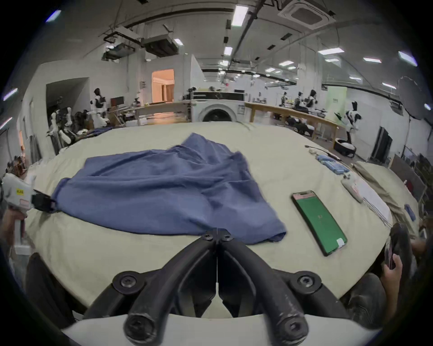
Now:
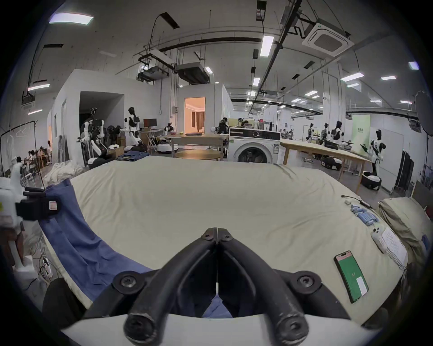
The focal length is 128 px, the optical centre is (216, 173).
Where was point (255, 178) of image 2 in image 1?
[211, 131]
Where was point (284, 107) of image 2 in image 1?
[258, 76]
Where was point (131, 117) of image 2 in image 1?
[97, 98]
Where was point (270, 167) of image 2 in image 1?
[231, 123]
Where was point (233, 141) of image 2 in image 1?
[196, 104]
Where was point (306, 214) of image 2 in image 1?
[259, 156]
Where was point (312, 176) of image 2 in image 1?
[276, 131]
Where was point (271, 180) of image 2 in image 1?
[227, 132]
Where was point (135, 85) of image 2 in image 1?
[101, 65]
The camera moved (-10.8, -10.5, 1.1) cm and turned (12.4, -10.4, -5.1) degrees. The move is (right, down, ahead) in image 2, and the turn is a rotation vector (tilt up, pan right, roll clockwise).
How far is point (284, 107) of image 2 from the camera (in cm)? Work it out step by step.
Match in image 1: (258, 76)
Lens distortion: too large to triangulate
Depth ≈ 624.0 cm
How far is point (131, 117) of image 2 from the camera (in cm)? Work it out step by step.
Match in image 1: (97, 98)
Lens distortion: too large to triangulate
Depth ≈ 300.4 cm
